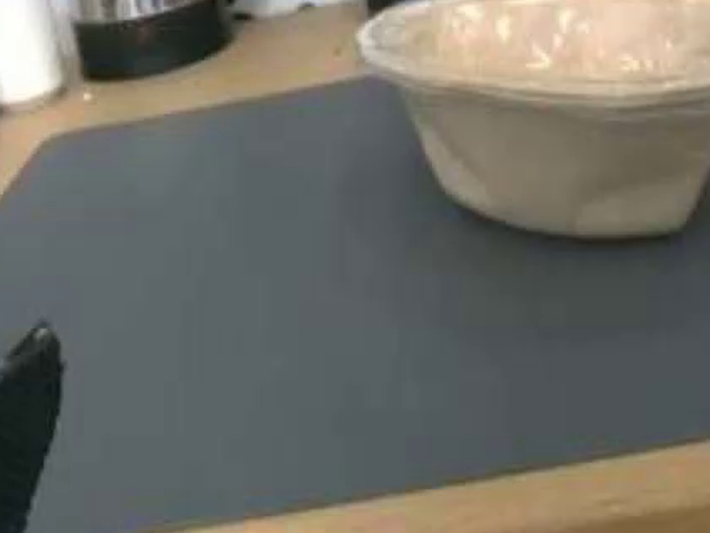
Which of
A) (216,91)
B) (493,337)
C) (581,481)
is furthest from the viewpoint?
(216,91)

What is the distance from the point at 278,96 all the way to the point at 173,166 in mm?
108

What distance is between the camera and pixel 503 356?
0.288 m

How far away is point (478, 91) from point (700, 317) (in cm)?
9.9

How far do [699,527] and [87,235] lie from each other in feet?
1.031

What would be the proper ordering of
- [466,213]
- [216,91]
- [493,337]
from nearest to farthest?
[493,337]
[466,213]
[216,91]

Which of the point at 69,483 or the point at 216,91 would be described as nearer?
the point at 69,483

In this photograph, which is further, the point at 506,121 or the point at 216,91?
the point at 216,91

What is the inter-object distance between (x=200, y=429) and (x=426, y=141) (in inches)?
5.82

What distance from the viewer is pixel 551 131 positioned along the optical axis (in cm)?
31.1

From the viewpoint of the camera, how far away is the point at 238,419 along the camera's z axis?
0.922 ft

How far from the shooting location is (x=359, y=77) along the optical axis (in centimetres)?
57.8

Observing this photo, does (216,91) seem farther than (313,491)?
Yes

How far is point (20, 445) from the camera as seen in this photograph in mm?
101

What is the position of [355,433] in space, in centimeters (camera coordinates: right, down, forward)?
(0.1, 4.0, 26.6)

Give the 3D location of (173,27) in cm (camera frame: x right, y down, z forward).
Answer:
(-14.9, -14.8, 67.6)

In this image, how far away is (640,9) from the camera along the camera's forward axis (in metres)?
0.388

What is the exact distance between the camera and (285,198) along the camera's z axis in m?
0.425

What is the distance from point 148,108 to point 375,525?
425 mm

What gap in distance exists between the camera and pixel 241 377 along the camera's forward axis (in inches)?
11.79

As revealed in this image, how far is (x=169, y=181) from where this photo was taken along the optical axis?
18.43 inches

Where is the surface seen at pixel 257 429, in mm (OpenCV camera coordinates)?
(-32, 41, 274)

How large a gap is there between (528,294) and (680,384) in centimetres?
6.9
